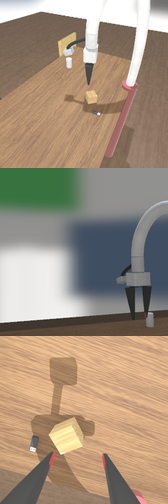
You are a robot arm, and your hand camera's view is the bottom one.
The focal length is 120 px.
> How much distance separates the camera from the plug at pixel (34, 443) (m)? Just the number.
0.26
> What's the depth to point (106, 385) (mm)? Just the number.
224
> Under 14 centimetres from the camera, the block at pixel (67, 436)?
nope
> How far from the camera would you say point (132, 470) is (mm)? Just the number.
290
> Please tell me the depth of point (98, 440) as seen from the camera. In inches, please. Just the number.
10
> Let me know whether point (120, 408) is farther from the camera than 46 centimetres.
nope
